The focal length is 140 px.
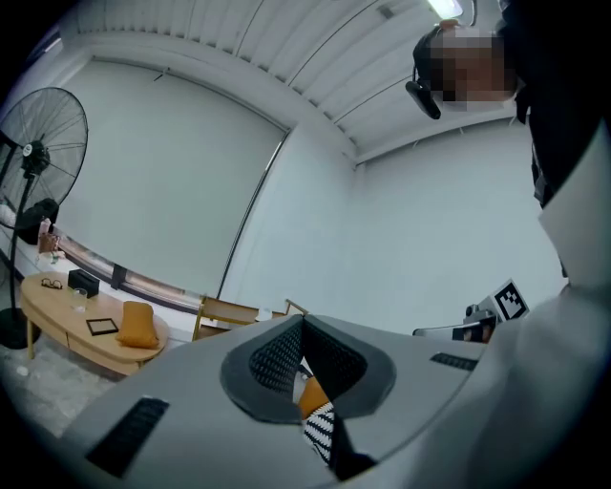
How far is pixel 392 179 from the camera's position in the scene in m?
1.42

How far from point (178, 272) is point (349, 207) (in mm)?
1867

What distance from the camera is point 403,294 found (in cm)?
98.6

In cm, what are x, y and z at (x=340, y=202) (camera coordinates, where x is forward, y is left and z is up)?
(164.0, -43.4, 49.9)

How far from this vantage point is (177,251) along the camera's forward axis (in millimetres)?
880

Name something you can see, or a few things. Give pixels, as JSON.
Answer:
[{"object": "standing fan", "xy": [38, 154]}]

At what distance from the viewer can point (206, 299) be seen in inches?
32.35

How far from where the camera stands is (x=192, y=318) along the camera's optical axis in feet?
3.01

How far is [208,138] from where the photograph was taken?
0.98 m

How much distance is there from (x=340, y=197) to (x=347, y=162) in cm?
61.2

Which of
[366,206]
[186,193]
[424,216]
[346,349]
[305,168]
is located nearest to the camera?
[346,349]

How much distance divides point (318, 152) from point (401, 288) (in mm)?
1630

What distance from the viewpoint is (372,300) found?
1.16 meters

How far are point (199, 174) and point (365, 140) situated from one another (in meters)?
2.03

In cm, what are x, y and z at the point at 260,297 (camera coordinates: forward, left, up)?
(109.4, 35.0, -42.3)

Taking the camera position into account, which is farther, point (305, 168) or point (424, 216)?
point (305, 168)

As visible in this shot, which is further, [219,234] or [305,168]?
[305,168]

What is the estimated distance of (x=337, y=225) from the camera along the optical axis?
5.215 ft
